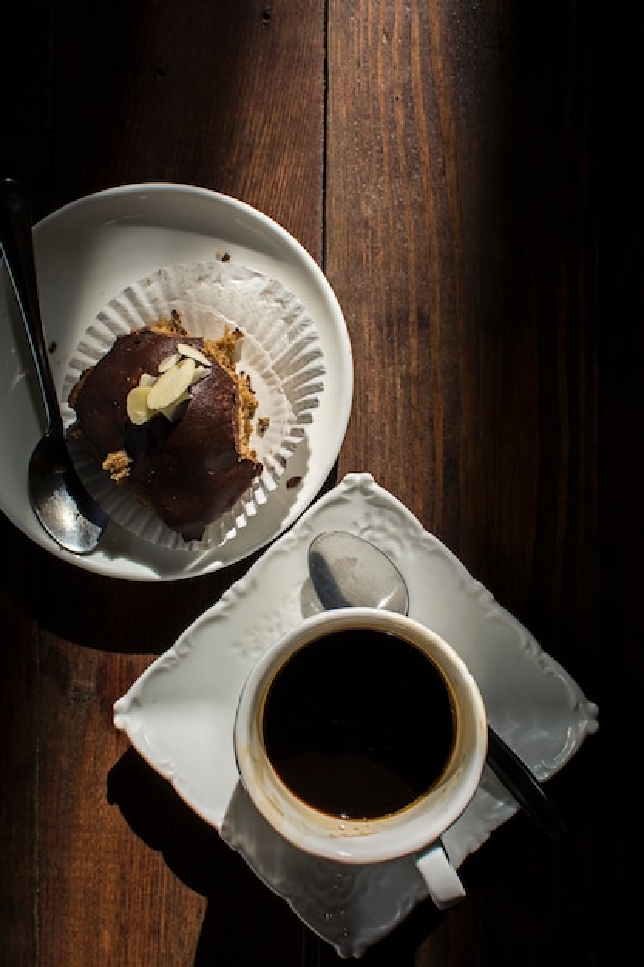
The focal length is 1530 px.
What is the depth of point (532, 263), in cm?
59.2
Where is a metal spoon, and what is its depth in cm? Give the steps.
Pixel: (389, 590)
Edge pixels: (322, 535), (562, 834)
Apparent size = √((562 − 322)² + (834 − 535)²) = 383 px
Actual size ≈ 13.7 cm
Distance from the camera = focal length × actual size ÷ apparent size = 1530 × 13.7 ÷ 383 = 54.7 cm
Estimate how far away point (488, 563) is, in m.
0.582
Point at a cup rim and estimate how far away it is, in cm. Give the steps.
Pixel: (363, 830)
Edge pixels: (252, 799), (484, 703)
Apparent size = √((484 − 252)² + (799 − 703)²) = 251 px
Actual size ≈ 8.3 cm
Distance from the camera = focal length × actual size ÷ apparent size = 1530 × 8.3 ÷ 251 = 50.6 cm
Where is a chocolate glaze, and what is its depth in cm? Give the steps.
Pixel: (164, 445)
Edge pixels: (104, 357), (227, 508)
Apparent size = √((227 − 104)² + (508 − 357)²) = 195 px
Actual size ≈ 6.9 cm
Distance from the camera = focal length × actual size ÷ apparent size = 1530 × 6.9 ÷ 195 = 54.1 cm
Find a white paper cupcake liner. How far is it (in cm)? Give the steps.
Pixel: (258, 354)
Edge pixels: (162, 546), (246, 268)
Apparent size = √((246 − 162)² + (546 − 268)²) = 290 px
Actual size ≈ 10.8 cm
Distance from the camera = focal length × actual size ÷ apparent size = 1530 × 10.8 ÷ 290 = 57.0 cm
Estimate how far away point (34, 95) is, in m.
0.592
